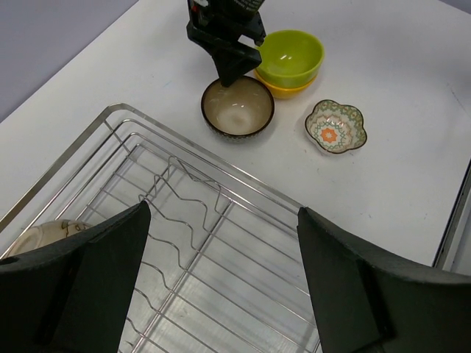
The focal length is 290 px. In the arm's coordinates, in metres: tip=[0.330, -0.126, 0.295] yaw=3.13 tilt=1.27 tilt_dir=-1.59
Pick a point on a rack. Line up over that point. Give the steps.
Rack: at (221, 286)
Where the gripper would land: (225, 266)
Gap right in the image ≈ -0.005 m
Gap up in the image ≈ -0.027 m
Image right, in the arm's axes = (cos(yaw), sin(yaw)) = (cos(3.13), sin(3.13)) = (-1.000, 0.012)
Image up, in the arm's axes = (-sin(yaw), cos(yaw)) = (-0.012, -1.000)
Move = gap right × image right + gap up × image up = -0.005 × (-1.000, 0.012) + (-0.027) × (-0.012, -1.000) = (0.005, 0.027) m
Goal = tip + move = (0.330, -0.126) + (0.005, 0.027) = (0.335, -0.099) m
Distance to move = √(0.005² + 0.027²) = 0.027 m
Lined up already (within 0.02 m)? 0.027 ≥ 0.02, so no
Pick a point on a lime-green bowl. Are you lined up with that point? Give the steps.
Lime-green bowl: at (291, 53)
Where the gripper would land: (225, 266)
Gap right in the image ≈ 0.107 m
Gap up in the image ≈ 0.347 m
Image right, in the arm's axes = (cos(yaw), sin(yaw)) = (cos(3.13), sin(3.13)) = (-1.000, 0.012)
Image up, in the arm's axes = (-sin(yaw), cos(yaw)) = (-0.012, -1.000)
Move = gap right × image right + gap up × image up = 0.107 × (-1.000, 0.012) + 0.347 × (-0.012, -1.000) = (-0.111, -0.346) m
Goal = tip + move = (0.330, -0.126) + (-0.111, -0.346) = (0.219, -0.472) m
Distance to move = √((-0.111)² + (-0.346)²) = 0.363 m
Lined up (within 0.02 m)? 0.363 ≥ 0.02, so no
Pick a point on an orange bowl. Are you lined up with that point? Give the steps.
Orange bowl: at (282, 93)
Where the gripper would land: (225, 266)
Gap right in the image ≈ 0.087 m
Gap up in the image ≈ 0.267 m
Image right, in the arm's axes = (cos(yaw), sin(yaw)) = (cos(3.13), sin(3.13)) = (-1.000, 0.012)
Image up, in the arm's axes = (-sin(yaw), cos(yaw)) = (-0.012, -1.000)
Move = gap right × image right + gap up × image up = 0.087 × (-1.000, 0.012) + 0.267 × (-0.012, -1.000) = (-0.090, -0.266) m
Goal = tip + move = (0.330, -0.126) + (-0.090, -0.266) = (0.240, -0.392) m
Distance to move = √((-0.090)² + (-0.266)²) = 0.281 m
Lined up (within 0.02 m)? 0.281 ≥ 0.02, so no
